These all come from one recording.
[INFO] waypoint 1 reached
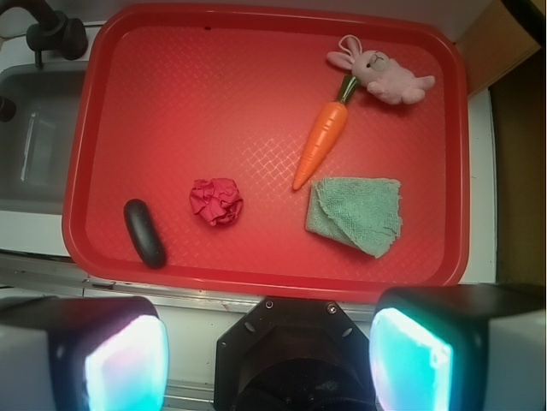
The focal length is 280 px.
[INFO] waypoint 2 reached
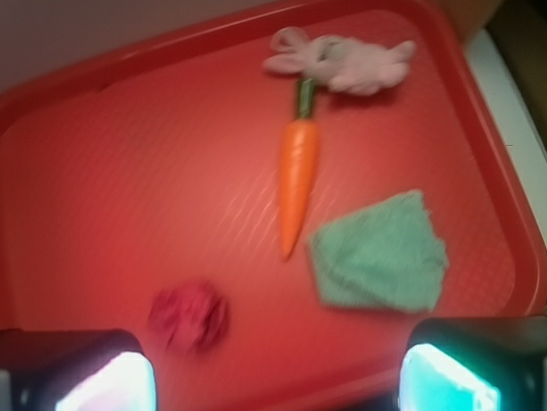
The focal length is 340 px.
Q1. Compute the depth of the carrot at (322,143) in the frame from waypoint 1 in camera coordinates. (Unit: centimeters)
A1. 27.8

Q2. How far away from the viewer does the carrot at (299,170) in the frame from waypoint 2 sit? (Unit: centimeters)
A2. 24.5

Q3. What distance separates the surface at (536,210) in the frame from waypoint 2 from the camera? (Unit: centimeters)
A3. 25.4

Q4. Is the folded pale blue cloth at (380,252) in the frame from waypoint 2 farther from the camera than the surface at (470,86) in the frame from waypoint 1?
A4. No.

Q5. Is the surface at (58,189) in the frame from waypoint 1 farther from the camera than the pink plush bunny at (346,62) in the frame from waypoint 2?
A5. Yes.

